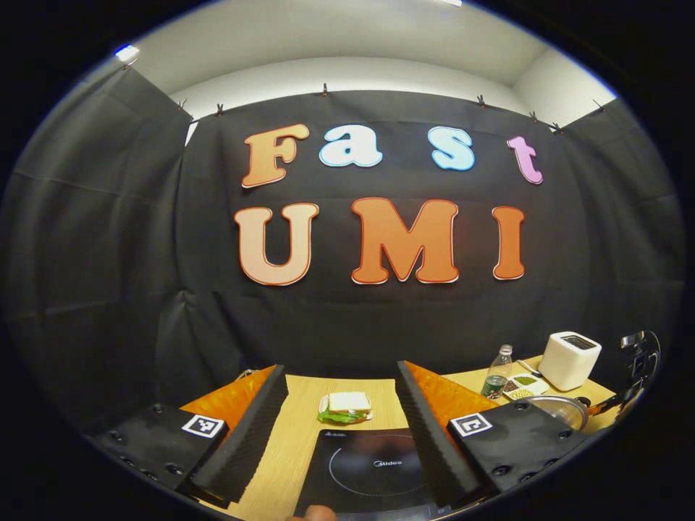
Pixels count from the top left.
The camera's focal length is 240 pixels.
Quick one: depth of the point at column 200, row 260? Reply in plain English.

From the lens, the point at column 200, row 260 is about 80.6 cm away.

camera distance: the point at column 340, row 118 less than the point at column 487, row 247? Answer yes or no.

no

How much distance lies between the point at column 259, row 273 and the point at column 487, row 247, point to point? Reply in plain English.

Between the point at column 259, row 273 and the point at column 487, row 247, the distance is 82.1 cm.

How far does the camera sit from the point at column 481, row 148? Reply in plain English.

The scene depth at the point at column 481, row 148 is 73.6 cm.

